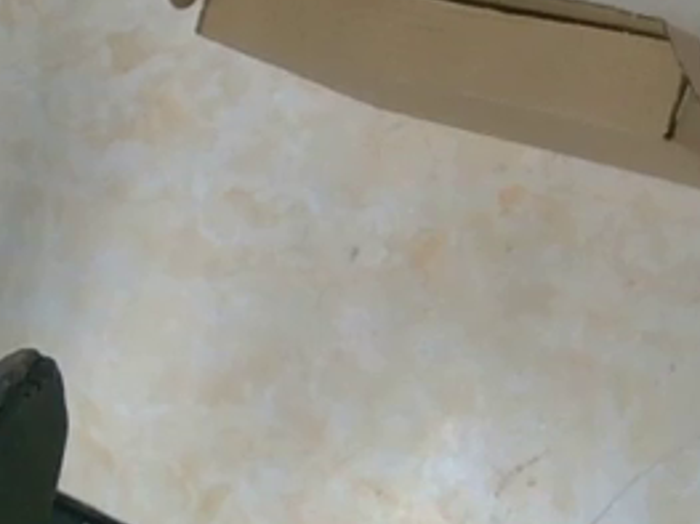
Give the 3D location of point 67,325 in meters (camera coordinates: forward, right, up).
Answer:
(0.652, -0.154, -0.035)

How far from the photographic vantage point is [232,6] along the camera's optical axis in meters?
0.44

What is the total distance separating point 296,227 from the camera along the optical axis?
573 mm

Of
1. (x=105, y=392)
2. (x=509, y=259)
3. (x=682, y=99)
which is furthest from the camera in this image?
(x=105, y=392)

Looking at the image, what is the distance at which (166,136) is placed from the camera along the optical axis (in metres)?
0.63

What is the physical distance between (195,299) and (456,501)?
181 mm

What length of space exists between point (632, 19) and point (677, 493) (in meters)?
0.21

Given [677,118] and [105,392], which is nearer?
[677,118]

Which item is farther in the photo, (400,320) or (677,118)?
(400,320)

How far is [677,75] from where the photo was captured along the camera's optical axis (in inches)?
13.12

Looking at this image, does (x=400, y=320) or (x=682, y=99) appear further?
(x=400, y=320)

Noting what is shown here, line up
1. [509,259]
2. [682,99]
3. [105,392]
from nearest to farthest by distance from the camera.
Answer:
[682,99] → [509,259] → [105,392]

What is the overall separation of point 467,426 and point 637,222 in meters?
0.12

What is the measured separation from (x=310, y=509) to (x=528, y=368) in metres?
0.13

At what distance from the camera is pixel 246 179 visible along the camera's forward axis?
595mm

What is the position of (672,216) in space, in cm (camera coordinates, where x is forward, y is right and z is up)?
(46.7, 13.4, 1.9)

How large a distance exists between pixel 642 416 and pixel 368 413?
0.432ft

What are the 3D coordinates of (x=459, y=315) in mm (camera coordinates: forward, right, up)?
(516, 50, -23)

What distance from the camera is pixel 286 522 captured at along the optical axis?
554 millimetres

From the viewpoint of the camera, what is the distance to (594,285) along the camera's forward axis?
1.581ft

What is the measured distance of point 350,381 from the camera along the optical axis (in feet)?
1.78

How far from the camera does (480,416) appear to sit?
19.84 inches

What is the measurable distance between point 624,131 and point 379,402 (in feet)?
0.74
